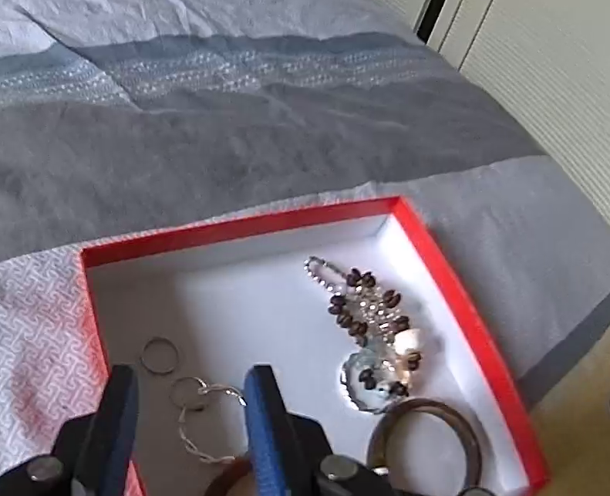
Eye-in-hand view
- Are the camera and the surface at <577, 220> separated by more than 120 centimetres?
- no
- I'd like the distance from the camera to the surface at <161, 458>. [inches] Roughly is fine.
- approximately 8 inches
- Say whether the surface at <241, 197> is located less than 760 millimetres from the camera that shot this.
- yes
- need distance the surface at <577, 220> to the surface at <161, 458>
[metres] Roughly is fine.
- approximately 0.49 metres
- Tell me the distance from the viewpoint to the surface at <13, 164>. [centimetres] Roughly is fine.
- approximately 27 centimetres
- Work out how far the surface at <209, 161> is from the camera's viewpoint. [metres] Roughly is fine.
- approximately 0.33 metres
